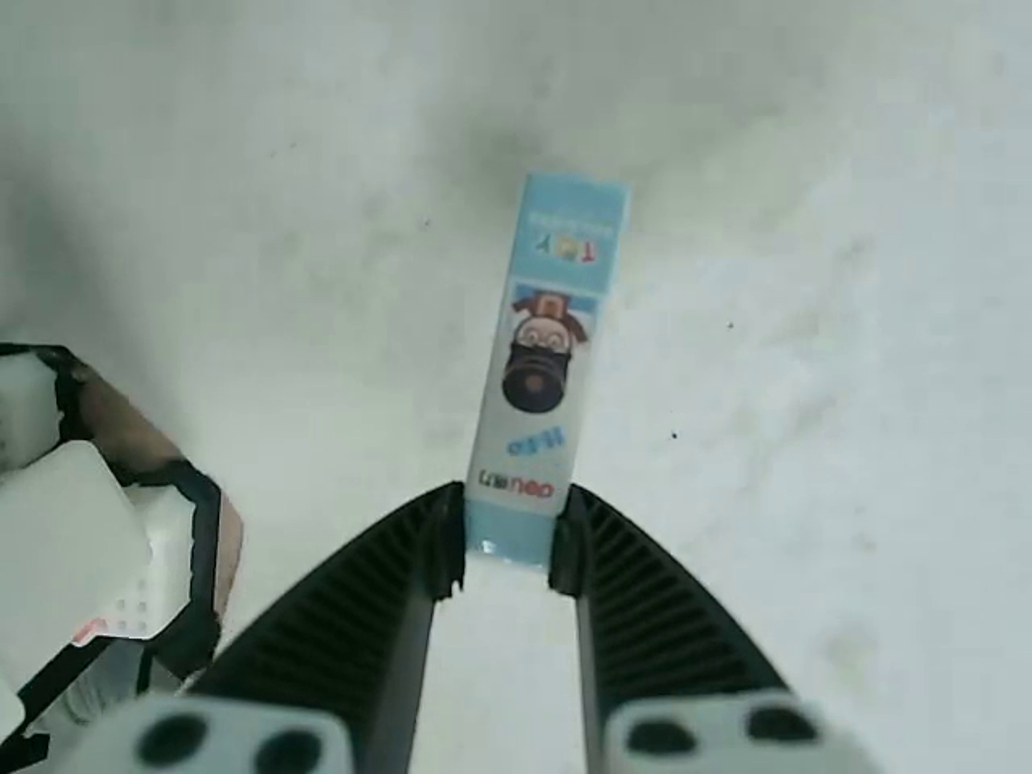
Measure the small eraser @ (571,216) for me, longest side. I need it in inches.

About 2.6 inches

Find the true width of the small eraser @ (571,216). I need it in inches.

About 0.7 inches

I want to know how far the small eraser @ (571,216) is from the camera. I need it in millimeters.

About 123 millimeters

